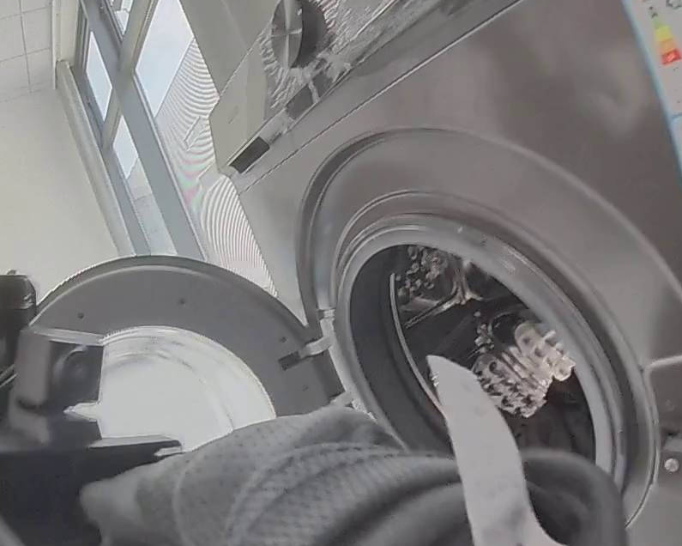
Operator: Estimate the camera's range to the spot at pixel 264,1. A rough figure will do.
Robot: That's 0.94 m.
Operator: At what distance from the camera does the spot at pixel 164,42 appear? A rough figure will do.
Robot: Roughly 2.09 m.
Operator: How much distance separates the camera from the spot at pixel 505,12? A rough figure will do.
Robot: The spot at pixel 505,12 sits about 0.20 m away.
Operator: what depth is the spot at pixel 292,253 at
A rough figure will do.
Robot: I'd say 0.53 m.
